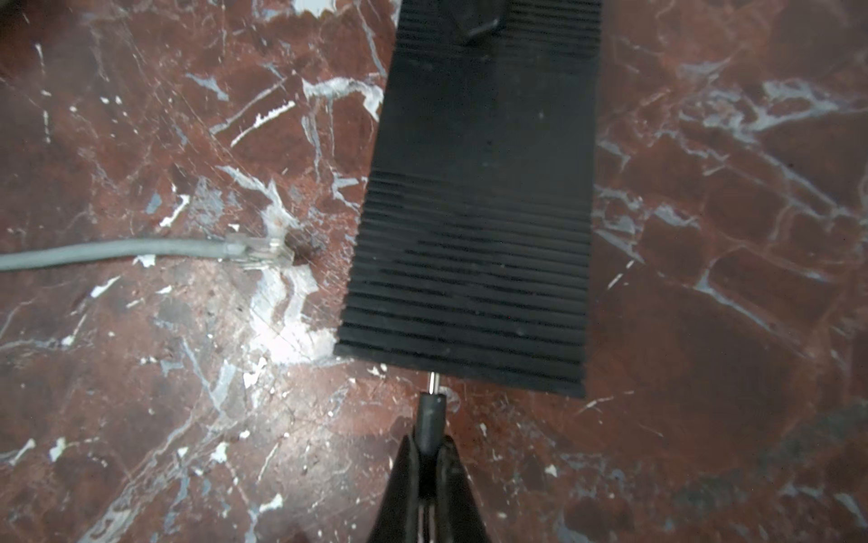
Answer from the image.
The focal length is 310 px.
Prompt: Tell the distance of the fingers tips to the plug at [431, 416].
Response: 1.9 centimeters in a straight line.

